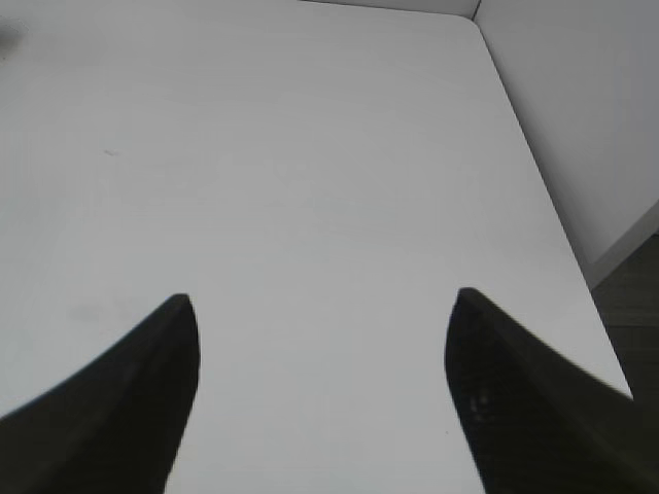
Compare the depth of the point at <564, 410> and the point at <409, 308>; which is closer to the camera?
The point at <564, 410>

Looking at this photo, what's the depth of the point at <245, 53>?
Roughly 21.9 inches

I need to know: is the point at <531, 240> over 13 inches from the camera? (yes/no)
Yes

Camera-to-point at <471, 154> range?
Roughly 19.9 inches

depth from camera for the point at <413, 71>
Roughly 22.8 inches

